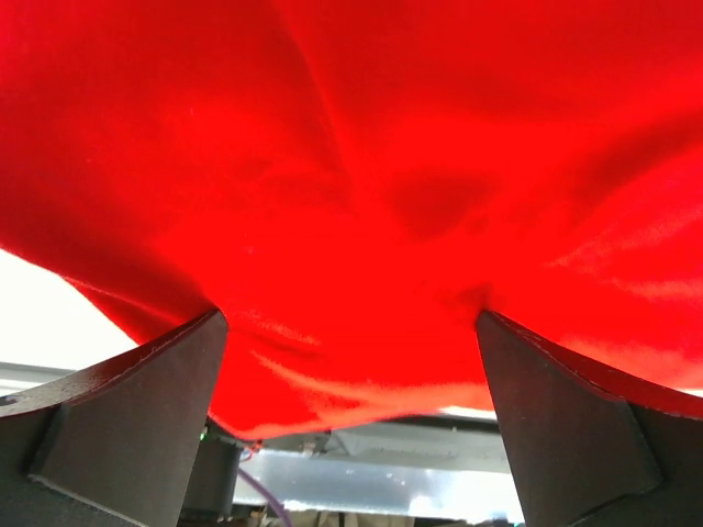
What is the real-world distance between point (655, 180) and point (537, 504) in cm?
8.7

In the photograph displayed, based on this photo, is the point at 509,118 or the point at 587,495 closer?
the point at 587,495

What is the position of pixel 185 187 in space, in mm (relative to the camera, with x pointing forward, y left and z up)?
(115, 42, 23)

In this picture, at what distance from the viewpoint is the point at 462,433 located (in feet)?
1.148

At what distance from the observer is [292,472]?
497 millimetres

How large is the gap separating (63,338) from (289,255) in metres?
0.192

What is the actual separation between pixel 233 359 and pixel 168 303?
34 mm

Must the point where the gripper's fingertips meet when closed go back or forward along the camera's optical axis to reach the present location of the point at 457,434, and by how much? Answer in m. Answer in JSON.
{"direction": "forward", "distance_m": 0.204}

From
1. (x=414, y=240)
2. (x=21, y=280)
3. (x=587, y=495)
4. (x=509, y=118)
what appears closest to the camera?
(x=587, y=495)

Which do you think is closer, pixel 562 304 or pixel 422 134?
pixel 422 134

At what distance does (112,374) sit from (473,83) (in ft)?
0.331

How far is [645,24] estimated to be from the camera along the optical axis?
0.083 metres

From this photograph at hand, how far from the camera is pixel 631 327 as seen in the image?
143 mm

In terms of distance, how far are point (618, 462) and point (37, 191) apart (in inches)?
5.56

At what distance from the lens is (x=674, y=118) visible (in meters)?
0.097

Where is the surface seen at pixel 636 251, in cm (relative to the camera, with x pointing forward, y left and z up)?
(12.5, -8.7, 0.7)

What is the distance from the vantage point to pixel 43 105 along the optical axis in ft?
0.326

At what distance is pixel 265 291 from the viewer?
13.9 cm

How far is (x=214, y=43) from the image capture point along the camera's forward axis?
9.1 cm

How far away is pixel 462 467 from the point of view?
1.448ft

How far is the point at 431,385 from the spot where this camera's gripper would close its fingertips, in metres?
0.048

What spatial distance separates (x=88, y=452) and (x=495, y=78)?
0.362ft

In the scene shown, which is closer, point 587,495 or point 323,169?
point 587,495

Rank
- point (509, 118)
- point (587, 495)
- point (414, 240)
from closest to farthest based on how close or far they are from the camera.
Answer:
point (587, 495) < point (509, 118) < point (414, 240)

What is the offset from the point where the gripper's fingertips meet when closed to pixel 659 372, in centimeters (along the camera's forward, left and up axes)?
(0.2, -11.6, -1.8)

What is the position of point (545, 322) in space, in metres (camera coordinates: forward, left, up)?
(0.144, -0.069, -0.016)

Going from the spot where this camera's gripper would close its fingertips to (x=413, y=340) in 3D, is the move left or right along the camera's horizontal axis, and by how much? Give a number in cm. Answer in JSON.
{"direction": "right", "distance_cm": 2.7}
